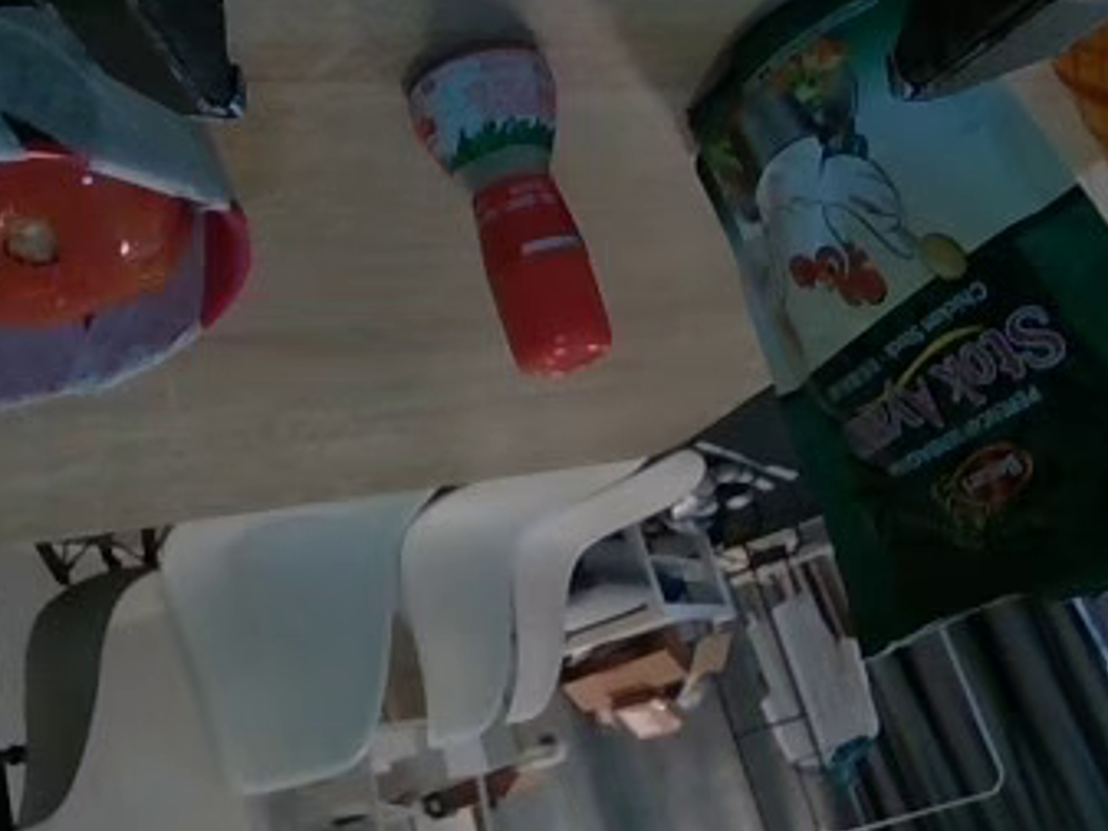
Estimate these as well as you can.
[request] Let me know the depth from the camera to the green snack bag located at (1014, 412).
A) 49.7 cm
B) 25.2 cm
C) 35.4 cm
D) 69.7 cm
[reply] C) 35.4 cm
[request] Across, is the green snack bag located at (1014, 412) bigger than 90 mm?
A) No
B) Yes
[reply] B) Yes
